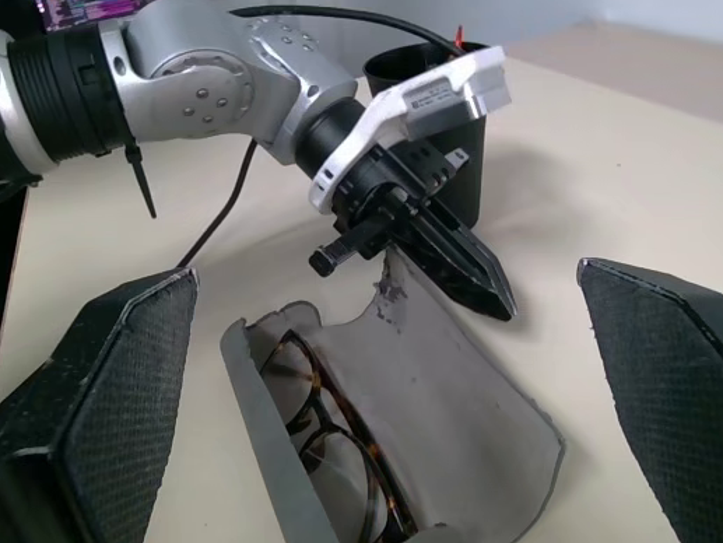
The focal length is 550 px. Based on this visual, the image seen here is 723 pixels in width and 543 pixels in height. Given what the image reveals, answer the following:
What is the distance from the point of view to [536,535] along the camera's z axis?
0.212m

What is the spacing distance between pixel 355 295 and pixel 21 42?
0.219m

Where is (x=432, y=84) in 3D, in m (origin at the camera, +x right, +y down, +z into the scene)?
(0.033, -0.087, 0.257)

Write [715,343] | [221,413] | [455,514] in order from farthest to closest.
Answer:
[221,413], [455,514], [715,343]

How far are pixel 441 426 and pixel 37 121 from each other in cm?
23.3

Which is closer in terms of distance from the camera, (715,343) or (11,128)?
(715,343)

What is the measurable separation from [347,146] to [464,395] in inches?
5.28

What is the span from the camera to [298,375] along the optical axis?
0.919 feet

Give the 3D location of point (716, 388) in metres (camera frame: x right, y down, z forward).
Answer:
(0.043, 0.014, 0.069)

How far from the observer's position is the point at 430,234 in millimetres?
284

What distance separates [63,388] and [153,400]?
0.018 m

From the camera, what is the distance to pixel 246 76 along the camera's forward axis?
0.264 m

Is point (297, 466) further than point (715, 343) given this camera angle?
Yes

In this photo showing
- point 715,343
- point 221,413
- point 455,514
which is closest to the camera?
point 715,343

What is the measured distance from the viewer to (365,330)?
31.5 centimetres

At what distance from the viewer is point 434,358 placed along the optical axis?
0.953 ft

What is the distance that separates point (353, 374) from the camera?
0.954ft

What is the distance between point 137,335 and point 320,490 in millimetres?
179

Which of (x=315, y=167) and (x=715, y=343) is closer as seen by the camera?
(x=715, y=343)

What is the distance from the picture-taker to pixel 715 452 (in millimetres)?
69

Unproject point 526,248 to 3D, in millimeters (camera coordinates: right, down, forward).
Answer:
(105, -15, 357)

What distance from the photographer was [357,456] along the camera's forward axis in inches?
9.68

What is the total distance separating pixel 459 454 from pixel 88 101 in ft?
0.757
